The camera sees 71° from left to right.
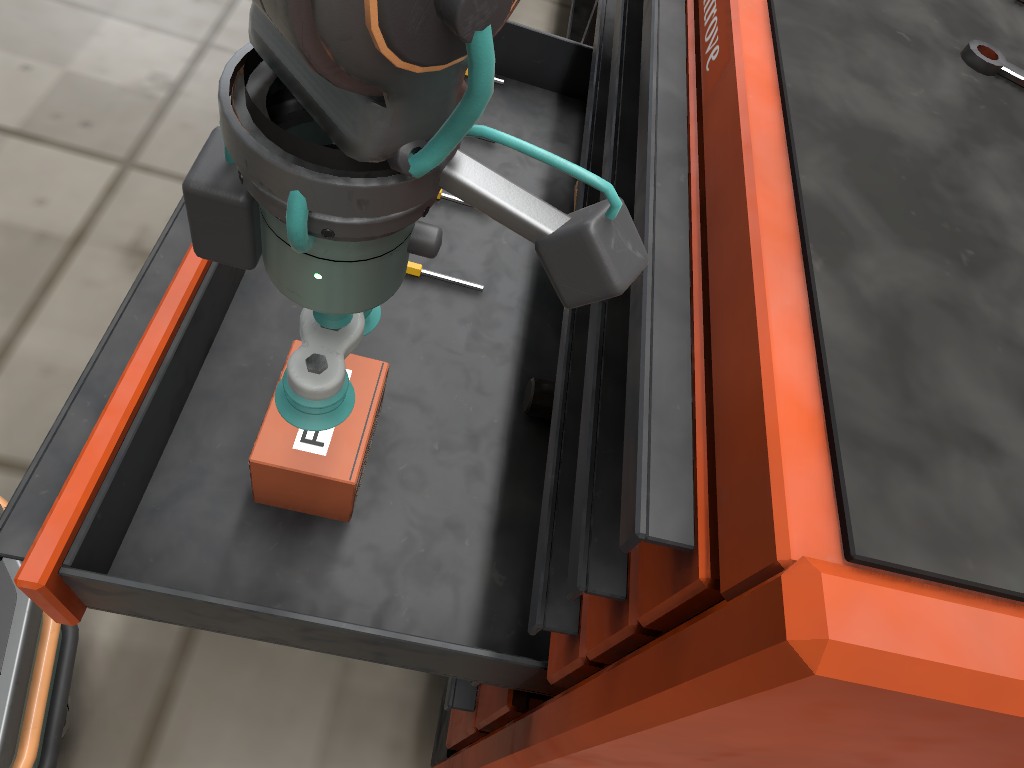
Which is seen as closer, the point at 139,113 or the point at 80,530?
the point at 80,530

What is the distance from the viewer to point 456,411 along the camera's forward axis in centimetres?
60.2

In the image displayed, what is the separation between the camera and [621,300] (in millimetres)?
425

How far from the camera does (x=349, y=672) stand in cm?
96.0

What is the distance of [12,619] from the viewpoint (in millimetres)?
678

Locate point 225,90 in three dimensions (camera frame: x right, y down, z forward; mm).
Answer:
(-79, -81, 200)

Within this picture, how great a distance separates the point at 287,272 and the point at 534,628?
0.239 metres

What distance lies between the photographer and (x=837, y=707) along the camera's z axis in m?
0.229

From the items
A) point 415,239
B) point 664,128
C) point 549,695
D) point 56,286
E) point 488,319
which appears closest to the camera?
point 415,239

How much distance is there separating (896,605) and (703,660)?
6.8 centimetres

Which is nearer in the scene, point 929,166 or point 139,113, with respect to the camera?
point 929,166

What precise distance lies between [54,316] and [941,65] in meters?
1.197

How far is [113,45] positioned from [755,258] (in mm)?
1617

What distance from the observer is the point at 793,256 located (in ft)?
0.973

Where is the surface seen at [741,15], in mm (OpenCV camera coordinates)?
(126, -202, 395)

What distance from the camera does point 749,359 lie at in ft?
0.898

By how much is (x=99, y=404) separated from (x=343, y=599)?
0.203m

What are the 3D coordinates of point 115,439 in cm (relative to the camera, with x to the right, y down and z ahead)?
(-24.4, 3.4, 44.3)

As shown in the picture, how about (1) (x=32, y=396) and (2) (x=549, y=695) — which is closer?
(2) (x=549, y=695)

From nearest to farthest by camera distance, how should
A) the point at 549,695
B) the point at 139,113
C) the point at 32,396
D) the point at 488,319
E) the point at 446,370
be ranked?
the point at 549,695 < the point at 446,370 < the point at 488,319 < the point at 32,396 < the point at 139,113

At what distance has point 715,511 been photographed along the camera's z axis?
0.277m

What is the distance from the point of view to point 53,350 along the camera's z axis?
3.590ft

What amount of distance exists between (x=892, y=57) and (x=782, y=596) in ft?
1.105
